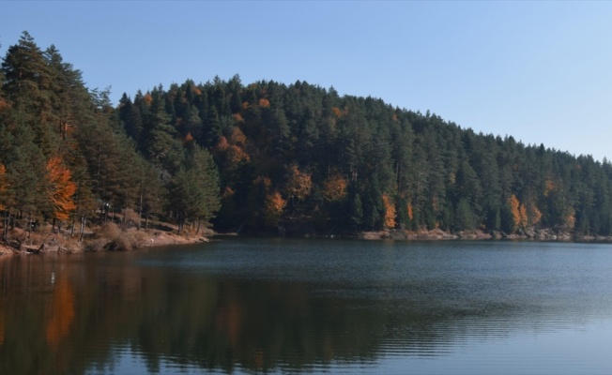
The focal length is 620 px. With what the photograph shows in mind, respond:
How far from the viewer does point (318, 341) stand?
23.3 m

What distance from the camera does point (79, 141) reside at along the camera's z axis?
243 feet

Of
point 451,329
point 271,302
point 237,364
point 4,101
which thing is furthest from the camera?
point 4,101

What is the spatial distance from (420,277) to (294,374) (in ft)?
98.3

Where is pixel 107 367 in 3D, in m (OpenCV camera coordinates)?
(-6.06, 5.51, 18.89)

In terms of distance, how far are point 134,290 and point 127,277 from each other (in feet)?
21.4

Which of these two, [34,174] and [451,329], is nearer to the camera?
[451,329]

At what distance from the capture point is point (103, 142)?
72812 millimetres

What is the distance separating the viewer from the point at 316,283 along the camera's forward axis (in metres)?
42.0

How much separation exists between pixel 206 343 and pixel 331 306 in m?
10.5

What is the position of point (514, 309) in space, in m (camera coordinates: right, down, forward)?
(10.92, 6.40, 32.38)

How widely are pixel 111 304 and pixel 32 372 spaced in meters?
12.0

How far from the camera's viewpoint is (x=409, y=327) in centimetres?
2656

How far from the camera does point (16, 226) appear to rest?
61.4 meters

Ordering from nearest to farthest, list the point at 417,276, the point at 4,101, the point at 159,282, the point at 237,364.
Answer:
the point at 237,364 → the point at 159,282 → the point at 417,276 → the point at 4,101

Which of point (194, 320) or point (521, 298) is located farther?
point (521, 298)

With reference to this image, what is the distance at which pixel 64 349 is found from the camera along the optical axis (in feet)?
68.3

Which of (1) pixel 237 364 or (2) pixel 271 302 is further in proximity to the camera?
(2) pixel 271 302

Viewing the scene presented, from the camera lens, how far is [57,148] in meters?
63.4

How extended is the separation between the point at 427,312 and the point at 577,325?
679 cm

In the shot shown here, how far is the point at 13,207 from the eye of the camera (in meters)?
53.6

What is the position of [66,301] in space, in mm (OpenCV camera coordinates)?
(-11783, 5603, 30422)

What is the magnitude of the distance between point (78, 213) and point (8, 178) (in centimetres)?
1243
